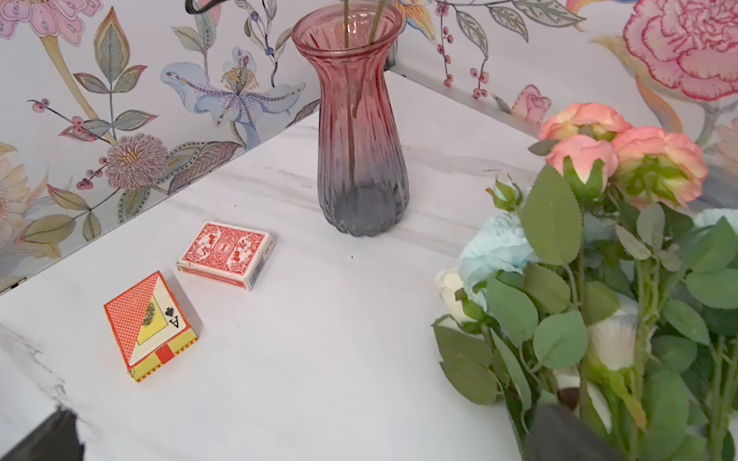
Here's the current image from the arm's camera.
[request] Which is closer to where the photo was taken from, pixel column 577, row 273 or pixel column 147, row 315? Tell me briefly.
[reply] pixel column 577, row 273
[request] Let me know the depth of pixel column 526, row 206. No need to be exact. Tell me briefly.
[reply] About 0.37m from the camera.
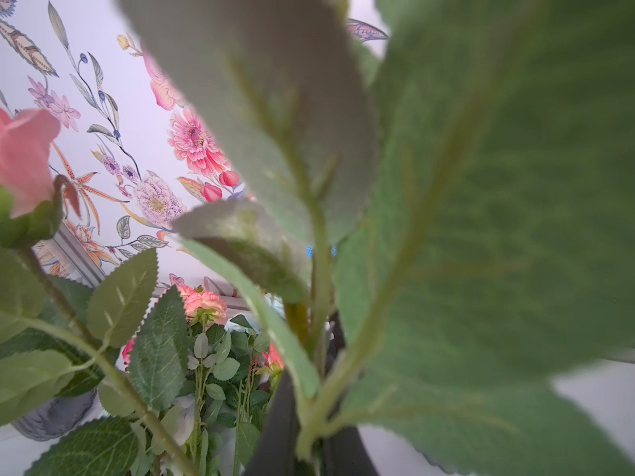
[request] Which is closer to where the photo was taken from, pixel column 222, row 332 or pixel column 14, row 138? Tell me briefly.
[reply] pixel column 14, row 138
[request] Let me know the depth of pixel column 147, row 200. No need to be exact. Tell me briefly.
[reply] About 0.50m from the camera.
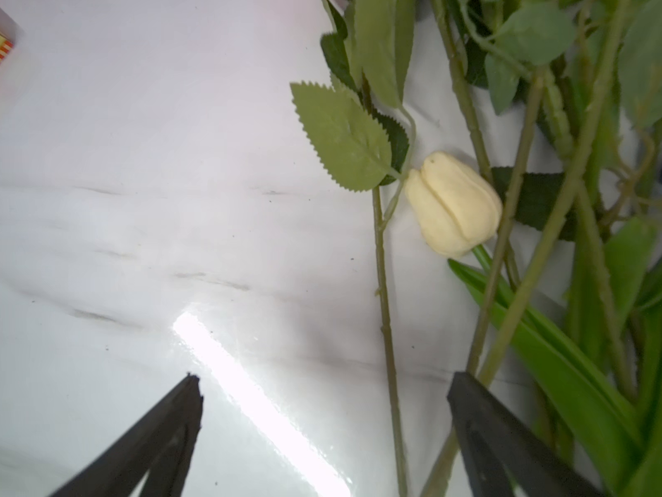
[request] Let me know the depth of pixel column 482, row 326. No need to be exact. Tell me briefly.
[reply] About 0.12m from the camera.
